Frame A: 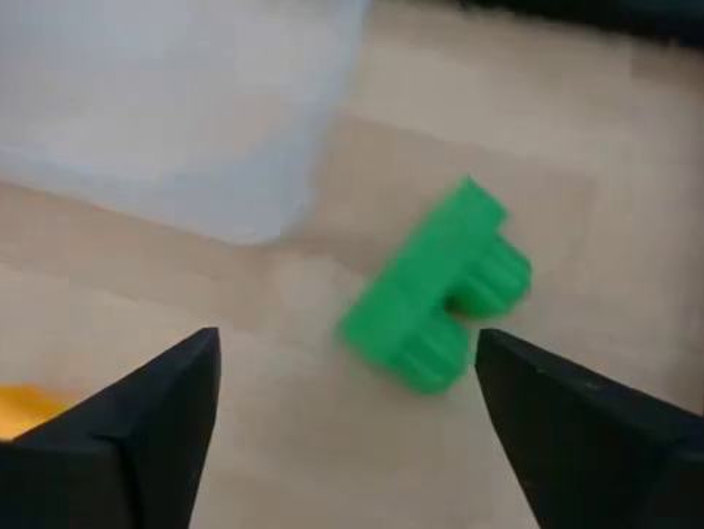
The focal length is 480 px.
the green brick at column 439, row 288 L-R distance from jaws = Right by 35 mm
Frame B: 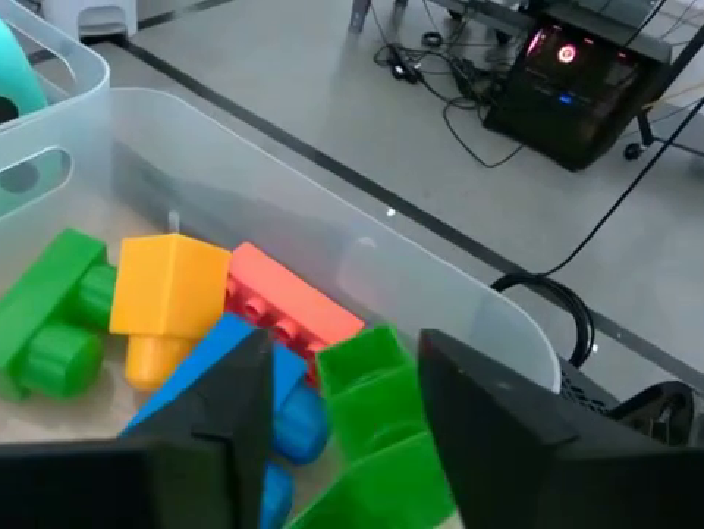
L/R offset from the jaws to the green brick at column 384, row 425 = Right by 12 mm
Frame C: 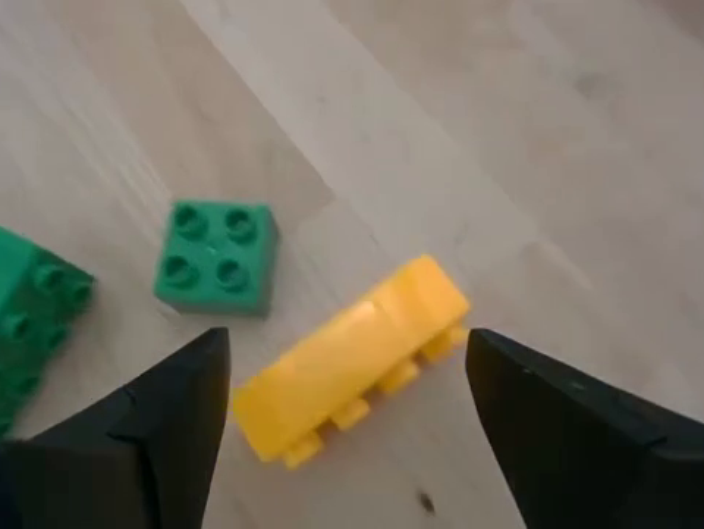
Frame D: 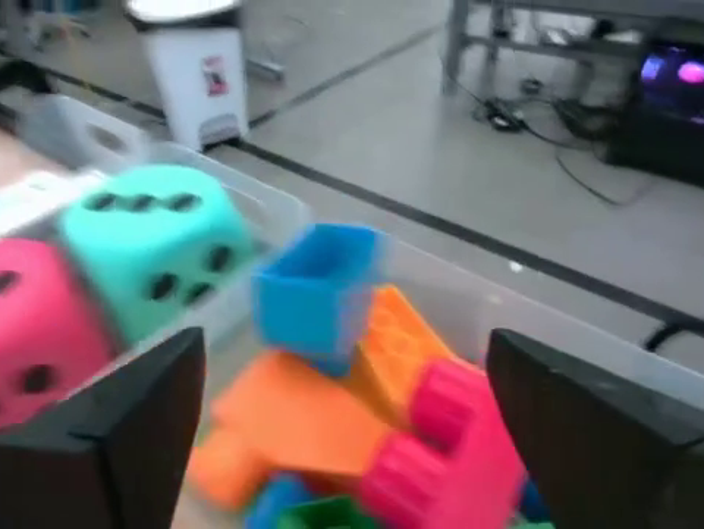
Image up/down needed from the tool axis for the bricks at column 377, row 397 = Down
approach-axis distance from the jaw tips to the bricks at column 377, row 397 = 50 mm
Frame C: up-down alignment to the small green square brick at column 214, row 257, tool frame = Up by 8 mm
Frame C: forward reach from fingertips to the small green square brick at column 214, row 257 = 38 mm
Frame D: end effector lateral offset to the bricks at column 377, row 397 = Right by 16 mm
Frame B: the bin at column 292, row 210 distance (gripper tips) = 88 mm
